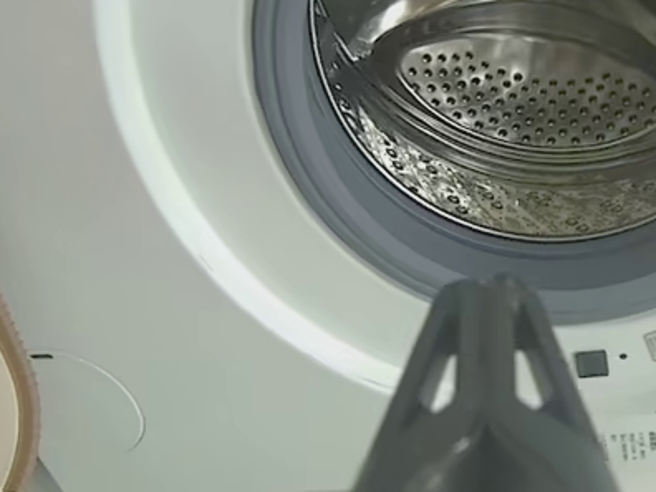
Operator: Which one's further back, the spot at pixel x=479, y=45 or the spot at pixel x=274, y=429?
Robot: The spot at pixel x=479, y=45.
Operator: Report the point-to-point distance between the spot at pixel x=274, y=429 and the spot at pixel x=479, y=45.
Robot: 16.7 in.
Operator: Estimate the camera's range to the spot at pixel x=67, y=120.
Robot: 20.7 in.
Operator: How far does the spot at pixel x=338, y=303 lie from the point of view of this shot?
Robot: 22.6 in.
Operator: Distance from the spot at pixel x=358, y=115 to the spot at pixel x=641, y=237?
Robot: 8.1 in.
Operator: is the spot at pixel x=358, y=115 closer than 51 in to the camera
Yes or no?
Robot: Yes.
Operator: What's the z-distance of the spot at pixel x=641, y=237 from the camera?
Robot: 20.4 in.
